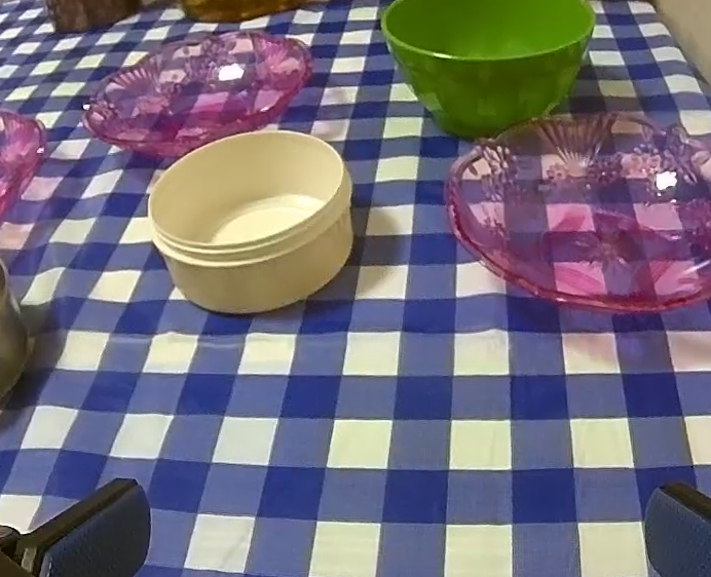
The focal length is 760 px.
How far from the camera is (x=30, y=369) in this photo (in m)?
0.411

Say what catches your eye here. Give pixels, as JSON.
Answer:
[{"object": "white bowl", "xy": [251, 221]}, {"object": "green bowl", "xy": [487, 51]}]

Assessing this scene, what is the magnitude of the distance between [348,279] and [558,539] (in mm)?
196

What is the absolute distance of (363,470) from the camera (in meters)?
0.336

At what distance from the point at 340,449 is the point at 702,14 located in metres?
0.480

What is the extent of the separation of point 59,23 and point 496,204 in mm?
603

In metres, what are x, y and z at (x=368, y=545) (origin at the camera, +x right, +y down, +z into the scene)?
(0.005, 0.106, 0.307)

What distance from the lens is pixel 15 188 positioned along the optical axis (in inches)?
22.01

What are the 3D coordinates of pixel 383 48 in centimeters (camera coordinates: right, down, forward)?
(2.4, -21.1, 65.6)

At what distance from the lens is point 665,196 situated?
45.7 cm

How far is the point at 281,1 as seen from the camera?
741 millimetres

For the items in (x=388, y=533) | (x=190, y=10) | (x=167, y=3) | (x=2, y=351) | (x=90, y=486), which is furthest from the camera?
(x=167, y=3)

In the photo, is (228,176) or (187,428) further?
(228,176)

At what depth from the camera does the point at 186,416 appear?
1.221 ft

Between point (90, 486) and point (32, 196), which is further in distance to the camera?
point (32, 196)

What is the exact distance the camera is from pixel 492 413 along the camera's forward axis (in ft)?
1.153

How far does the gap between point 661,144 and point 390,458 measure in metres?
0.288

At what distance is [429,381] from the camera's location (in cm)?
37.1
